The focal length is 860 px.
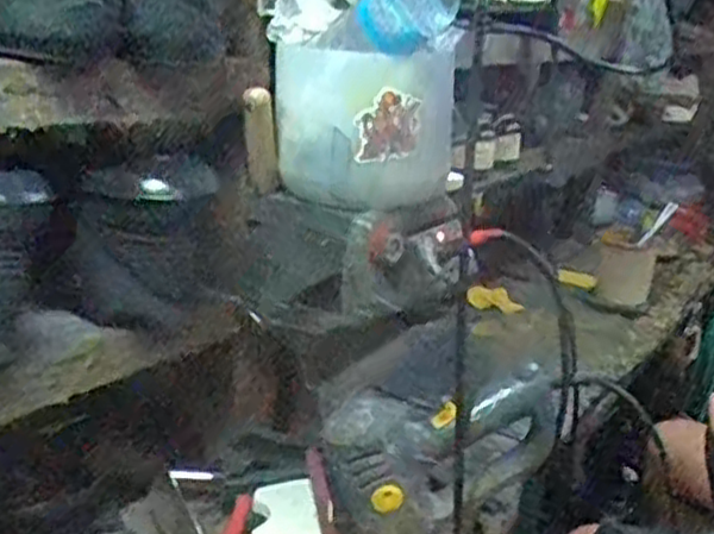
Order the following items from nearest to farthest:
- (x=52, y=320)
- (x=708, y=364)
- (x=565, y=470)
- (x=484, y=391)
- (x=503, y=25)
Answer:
(x=52, y=320) → (x=484, y=391) → (x=565, y=470) → (x=503, y=25) → (x=708, y=364)

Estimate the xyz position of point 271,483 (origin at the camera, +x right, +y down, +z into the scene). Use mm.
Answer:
(-76, 192, 765)

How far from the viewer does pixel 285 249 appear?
72.1 cm

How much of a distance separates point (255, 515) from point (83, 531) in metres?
0.140

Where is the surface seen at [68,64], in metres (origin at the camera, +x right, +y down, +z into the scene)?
(-0.178, -0.125, 0.541)

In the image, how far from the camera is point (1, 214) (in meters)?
0.541

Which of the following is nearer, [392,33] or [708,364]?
[392,33]

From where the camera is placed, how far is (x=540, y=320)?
2.381ft

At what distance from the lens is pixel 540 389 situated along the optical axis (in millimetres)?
752

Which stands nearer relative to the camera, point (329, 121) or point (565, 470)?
point (329, 121)

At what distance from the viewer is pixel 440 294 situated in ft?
2.281

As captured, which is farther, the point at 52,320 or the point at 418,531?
the point at 418,531

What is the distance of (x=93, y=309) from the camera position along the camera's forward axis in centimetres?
64.6

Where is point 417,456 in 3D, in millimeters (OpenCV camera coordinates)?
(53, 168, 760)

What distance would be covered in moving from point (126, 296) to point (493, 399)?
1.032ft

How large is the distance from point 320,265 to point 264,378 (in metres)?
0.123

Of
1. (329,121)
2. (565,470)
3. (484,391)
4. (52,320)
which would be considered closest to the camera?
(52,320)

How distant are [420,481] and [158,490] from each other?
0.748 feet

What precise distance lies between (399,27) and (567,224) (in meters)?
1.025

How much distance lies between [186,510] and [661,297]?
0.981m

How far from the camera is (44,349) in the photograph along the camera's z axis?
1.960 ft

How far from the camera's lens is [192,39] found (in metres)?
0.626

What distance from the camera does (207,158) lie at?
26.75 inches
